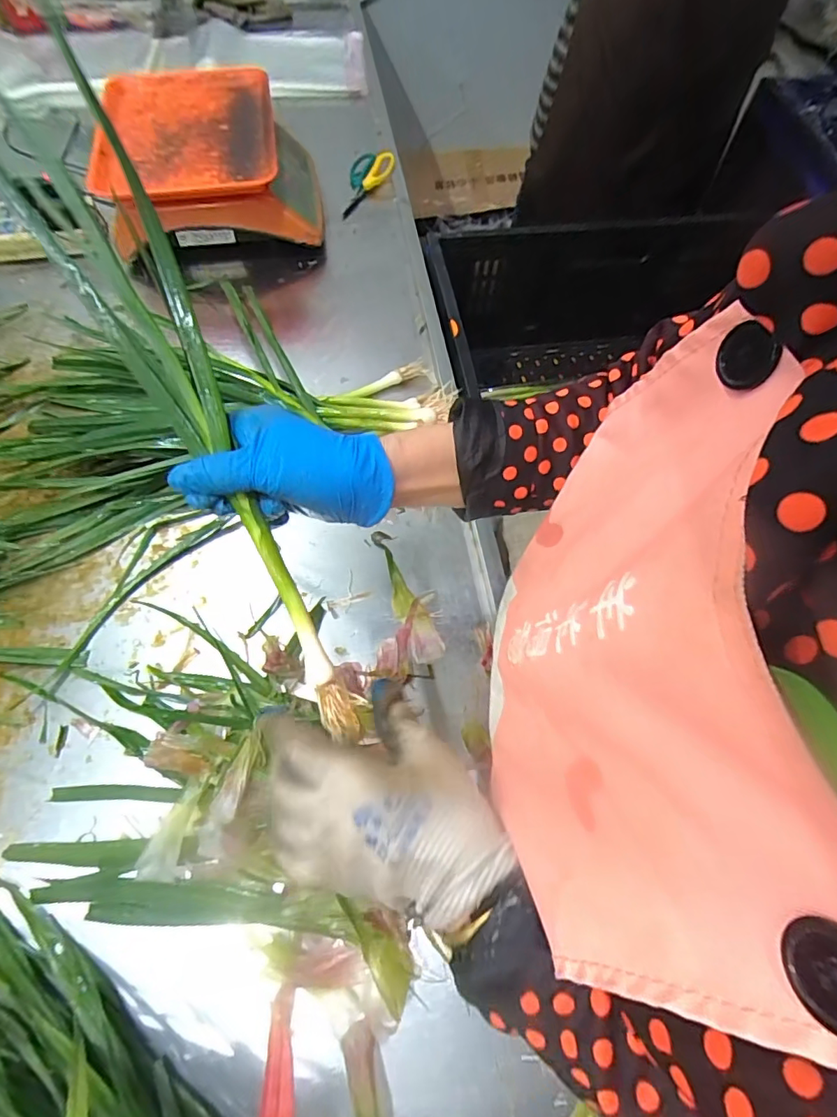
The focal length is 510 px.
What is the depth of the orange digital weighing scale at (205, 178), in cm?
73.9
